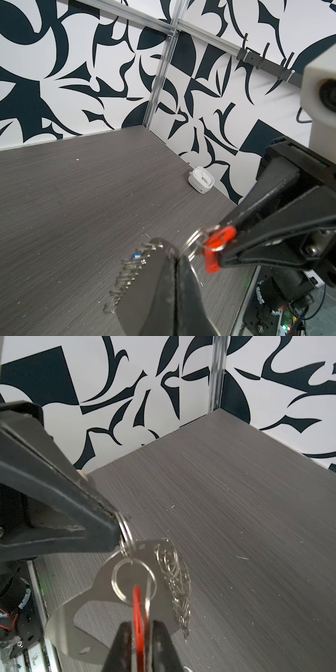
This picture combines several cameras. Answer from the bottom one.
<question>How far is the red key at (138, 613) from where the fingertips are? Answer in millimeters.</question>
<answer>about 9 mm</answer>
